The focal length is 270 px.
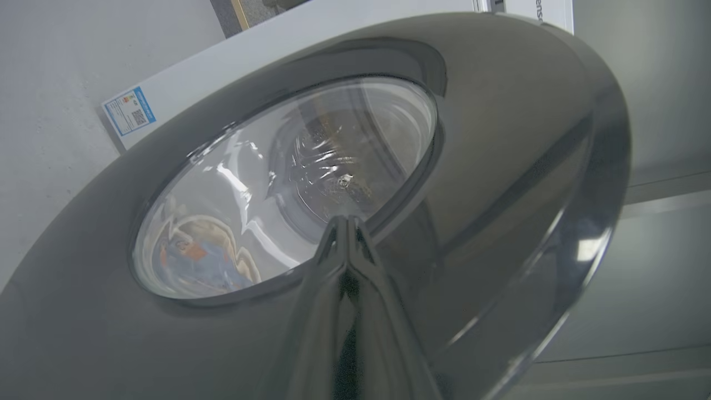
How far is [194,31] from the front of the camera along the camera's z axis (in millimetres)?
416

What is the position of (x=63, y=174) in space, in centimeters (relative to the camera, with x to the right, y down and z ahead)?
(-53.8, -3.8, 47.9)

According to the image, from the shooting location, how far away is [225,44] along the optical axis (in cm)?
41.0

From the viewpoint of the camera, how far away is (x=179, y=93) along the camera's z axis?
463 mm

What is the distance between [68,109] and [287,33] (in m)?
0.47

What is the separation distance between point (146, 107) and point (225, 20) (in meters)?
0.23

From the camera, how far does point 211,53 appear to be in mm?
420

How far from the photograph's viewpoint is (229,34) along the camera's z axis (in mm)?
406

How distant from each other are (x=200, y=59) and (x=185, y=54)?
0.115 ft

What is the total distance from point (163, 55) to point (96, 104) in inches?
7.98

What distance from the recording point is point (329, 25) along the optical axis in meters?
0.37

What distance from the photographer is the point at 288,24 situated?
379 mm

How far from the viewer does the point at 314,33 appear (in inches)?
14.93

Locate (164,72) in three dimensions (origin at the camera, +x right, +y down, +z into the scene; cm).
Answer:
(-32.3, -20.8, 45.2)

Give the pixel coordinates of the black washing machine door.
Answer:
[499, 139]
